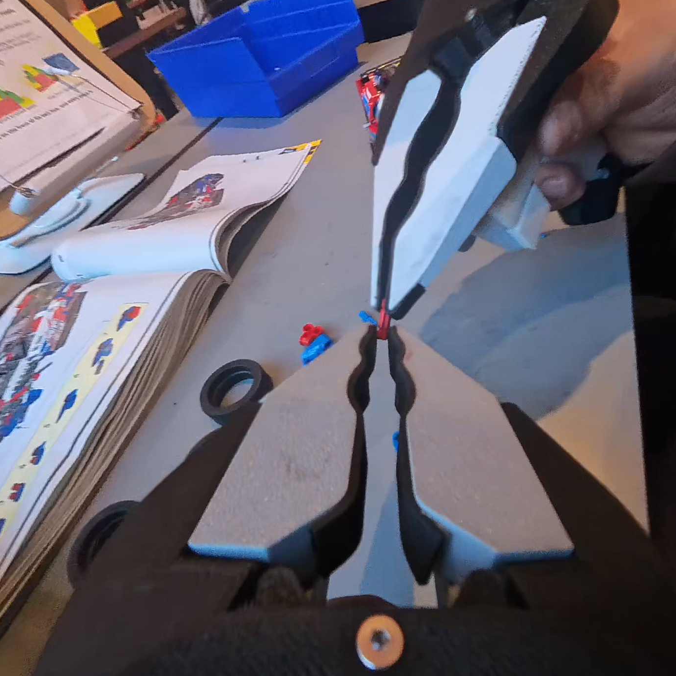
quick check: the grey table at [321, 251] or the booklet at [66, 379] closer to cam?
The booklet.

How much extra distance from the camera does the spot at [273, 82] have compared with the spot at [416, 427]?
Approximately 499 mm.

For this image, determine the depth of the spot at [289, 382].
Approximately 104 mm.

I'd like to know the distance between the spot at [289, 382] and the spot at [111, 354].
Estimated: 228 mm.

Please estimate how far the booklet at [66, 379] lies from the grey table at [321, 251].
They're about 203 mm apart.

